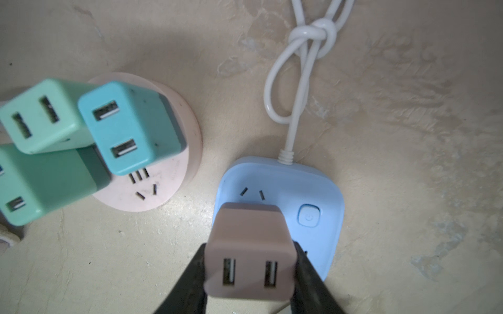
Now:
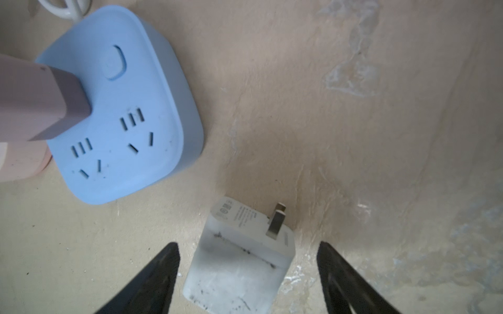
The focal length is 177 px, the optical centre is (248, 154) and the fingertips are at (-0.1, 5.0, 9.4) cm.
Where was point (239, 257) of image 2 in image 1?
out of view
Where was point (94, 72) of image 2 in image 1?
[289, 211]
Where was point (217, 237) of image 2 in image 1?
out of view
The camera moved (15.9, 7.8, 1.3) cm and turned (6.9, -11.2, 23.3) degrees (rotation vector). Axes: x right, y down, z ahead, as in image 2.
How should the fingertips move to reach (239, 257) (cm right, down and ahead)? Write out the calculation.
Same point in image 1: out of view, so can't triangulate
Depth by eye ≈ 9.8 cm
Right of the camera ≈ -0.5 cm
Down from the camera ≈ 5.3 cm
Offset = (right, down, depth) - fingertips = (-0.5, 5.3, 9.8) - (-0.1, 5.0, 9.4) = (-0.4, 0.3, 0.4) cm
Is that point where the fingertips would close? yes
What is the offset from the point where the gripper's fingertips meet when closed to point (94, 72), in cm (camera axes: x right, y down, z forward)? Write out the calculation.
Same point in image 1: (289, 211)
Lens distortion: small
Corrected for the turn = (289, 211) rotated by (-6.9, 11.2, -23.3) degrees = (357, 209)
Disparity in x = 357 - 94 = 263 px
Pixels from centre = 357 - 248 = 109 px
Depth = (focal length · move right - pixels from centre · move ahead) / disparity = (177 · 15.9 - 109 · 1.3) / 263 = (2814.3 - 141.7) / 263 = 2672.6 / 263 = 10.2 cm
Right of the camera ≈ -8.9 cm
Down from the camera ≈ -4.4 cm
Offset = (right, down, depth) - fingertips = (-8.9, -4.4, 10.2) - (-0.1, 5.0, 9.4) = (-8.8, -9.4, 0.8) cm
Is that point where the fingertips would close? no
